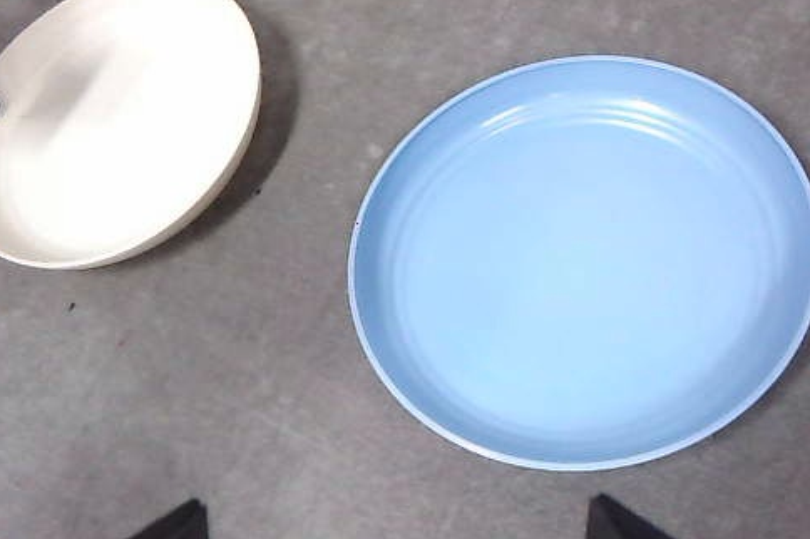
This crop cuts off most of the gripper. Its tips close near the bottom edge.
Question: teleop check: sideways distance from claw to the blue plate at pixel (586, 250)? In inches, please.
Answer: right: 3.4 in

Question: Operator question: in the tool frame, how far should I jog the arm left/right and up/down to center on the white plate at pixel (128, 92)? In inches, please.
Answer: left: 6.5 in; up: 1.8 in

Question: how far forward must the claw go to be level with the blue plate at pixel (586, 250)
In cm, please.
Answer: approximately 23.4 cm

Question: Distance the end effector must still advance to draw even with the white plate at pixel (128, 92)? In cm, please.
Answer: approximately 38.4 cm

